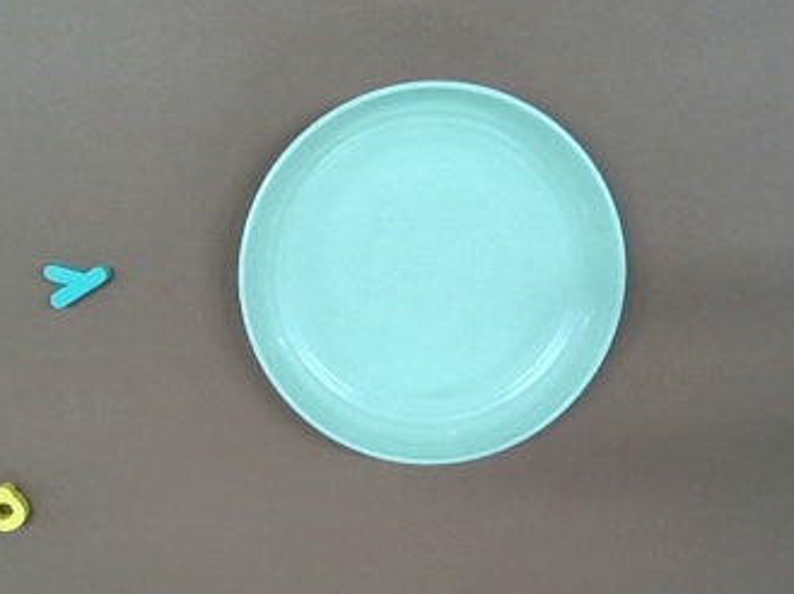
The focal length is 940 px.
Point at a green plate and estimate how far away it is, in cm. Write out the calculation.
Position in the image: (435, 276)
Endpoints: (240, 272), (626, 272)
Span in the image = 626 - 240 = 386 px
Physical span ≈ 19.8 cm
Depth = focal length * physical span / span in the image = 940 * 19.8 / 386 = 48.2 cm
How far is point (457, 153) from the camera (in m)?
0.477
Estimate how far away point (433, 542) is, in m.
0.553
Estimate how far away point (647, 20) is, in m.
0.464
